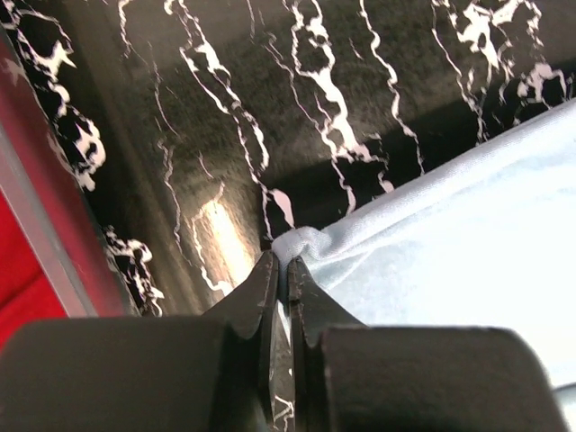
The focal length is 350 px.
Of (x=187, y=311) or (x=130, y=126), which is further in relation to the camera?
(x=187, y=311)

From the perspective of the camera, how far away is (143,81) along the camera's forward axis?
20.7 cm

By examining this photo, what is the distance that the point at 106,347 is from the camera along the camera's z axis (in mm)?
32

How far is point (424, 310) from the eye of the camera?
23.8 centimetres

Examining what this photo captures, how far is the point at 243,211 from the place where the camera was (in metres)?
0.229

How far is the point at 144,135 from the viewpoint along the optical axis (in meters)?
0.215

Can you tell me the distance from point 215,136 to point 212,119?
0.034ft

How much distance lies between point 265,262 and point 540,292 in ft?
0.702

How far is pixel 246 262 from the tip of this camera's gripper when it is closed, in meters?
0.093

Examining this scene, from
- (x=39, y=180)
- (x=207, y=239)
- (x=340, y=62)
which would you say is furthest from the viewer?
(x=207, y=239)

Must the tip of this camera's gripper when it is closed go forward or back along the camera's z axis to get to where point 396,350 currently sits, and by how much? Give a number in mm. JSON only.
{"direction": "back", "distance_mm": 117}

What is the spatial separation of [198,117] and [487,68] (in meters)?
0.182

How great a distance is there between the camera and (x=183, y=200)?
22.5cm

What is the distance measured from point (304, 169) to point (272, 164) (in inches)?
0.83

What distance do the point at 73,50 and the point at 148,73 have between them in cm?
4.3

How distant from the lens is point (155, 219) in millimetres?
227

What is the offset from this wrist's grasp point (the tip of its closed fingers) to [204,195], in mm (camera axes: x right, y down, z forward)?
(-52, -34, 76)

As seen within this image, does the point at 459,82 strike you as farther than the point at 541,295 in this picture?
No

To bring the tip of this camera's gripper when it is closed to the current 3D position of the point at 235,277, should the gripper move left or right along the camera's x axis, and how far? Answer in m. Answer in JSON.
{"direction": "left", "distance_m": 0.035}

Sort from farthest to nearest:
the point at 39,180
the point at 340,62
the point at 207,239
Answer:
the point at 207,239 → the point at 340,62 → the point at 39,180

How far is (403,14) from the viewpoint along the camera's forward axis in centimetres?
20.7

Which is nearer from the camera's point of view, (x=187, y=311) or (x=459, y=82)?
(x=459, y=82)

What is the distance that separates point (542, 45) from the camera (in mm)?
216

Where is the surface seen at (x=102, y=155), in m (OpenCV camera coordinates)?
(-0.116, -0.040, 0.216)

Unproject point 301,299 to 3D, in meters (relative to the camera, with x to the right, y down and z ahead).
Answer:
(0.003, 0.022, 0.095)

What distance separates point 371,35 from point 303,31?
41 mm

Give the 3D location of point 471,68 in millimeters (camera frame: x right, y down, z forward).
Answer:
(114, -94, 217)
